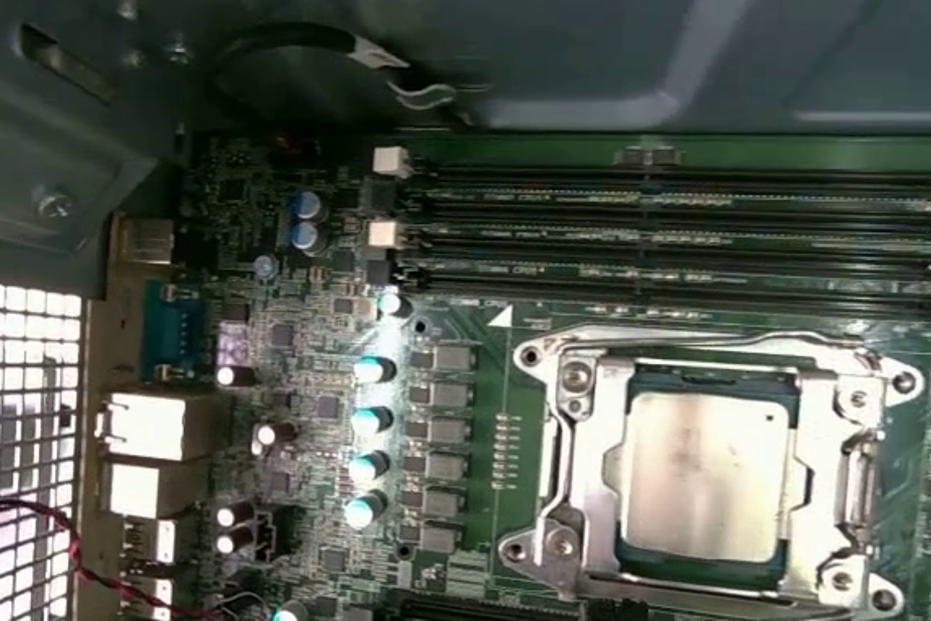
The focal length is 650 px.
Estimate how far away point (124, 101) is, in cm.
13.7
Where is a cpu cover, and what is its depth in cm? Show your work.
Position in the image: (597, 464)
Edge pixels: (694, 611), (723, 333)
Span in the image = √((723 − 694)² + (611 − 333)²) = 280 px
Actual span ≈ 7.5 cm
Depth = focal length × actual span / span in the image = 650 × 7.5 / 280 = 17.4 cm
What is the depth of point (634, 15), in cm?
12.7
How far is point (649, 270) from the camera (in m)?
0.173
